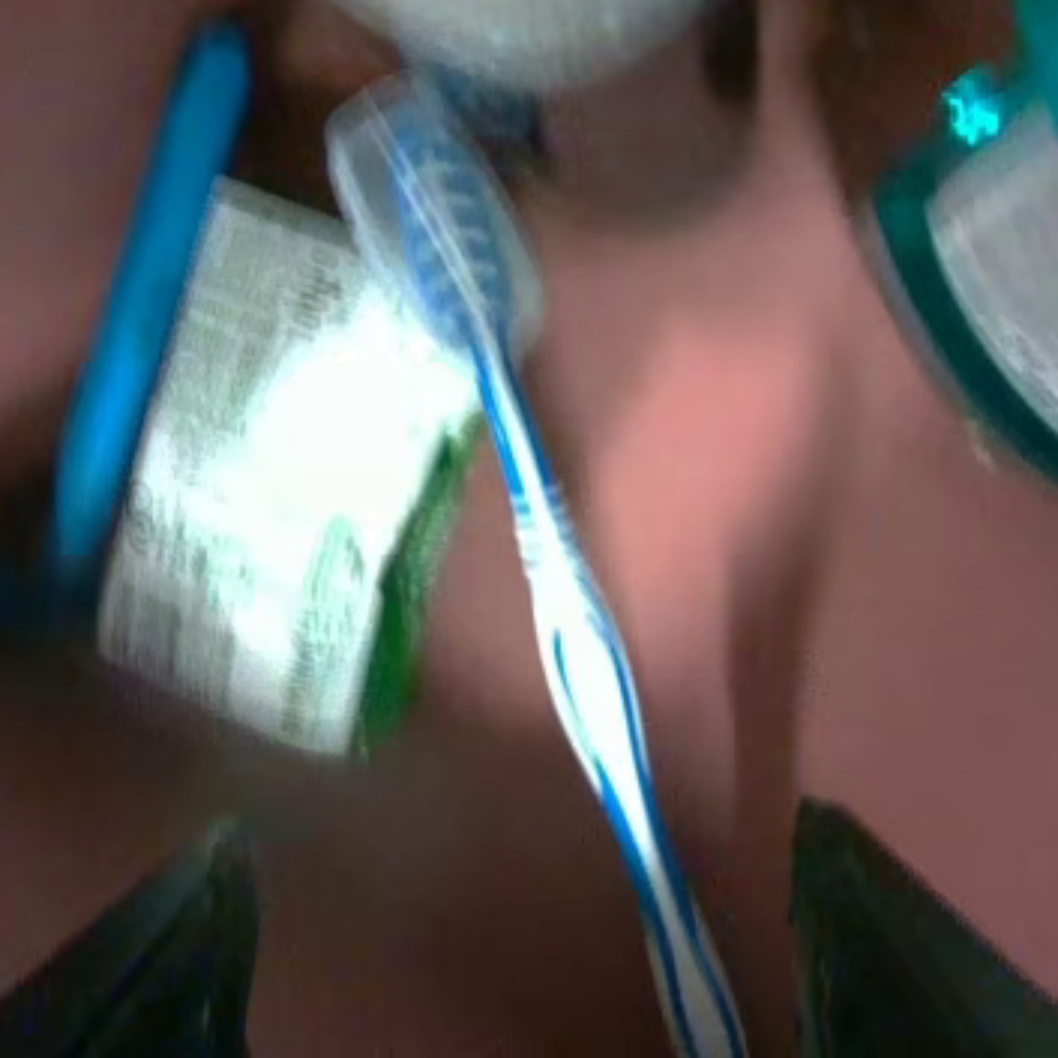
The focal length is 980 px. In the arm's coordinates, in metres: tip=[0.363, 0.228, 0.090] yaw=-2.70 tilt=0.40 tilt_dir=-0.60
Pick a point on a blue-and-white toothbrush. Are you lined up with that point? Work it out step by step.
Blue-and-white toothbrush: pixel (418, 190)
Spot straight below the gripper: (589, 658)
Offset right in the picture ≈ -0.020 m
Offset up in the picture ≈ 0.076 m
Picture right, in the arm's axes = (cos(yaw), sin(yaw)) = (cos(-2.70), sin(-2.70)) = (-0.904, -0.427)
Picture up, in the arm's axes = (-sin(yaw), cos(yaw)) = (0.427, -0.904)
Move = offset right × picture right + offset up × picture up = -0.020 × (-0.904, -0.427) + 0.076 × (0.427, -0.904) = (0.051, -0.060) m
Goal = tip + move = (0.363, 0.228) + (0.051, -0.060) = (0.414, 0.168) m
Distance to move = √(0.051² + (-0.060)²) = 0.079 m
Lined up (within 0.02 m)? 0.079 ≥ 0.02, so no
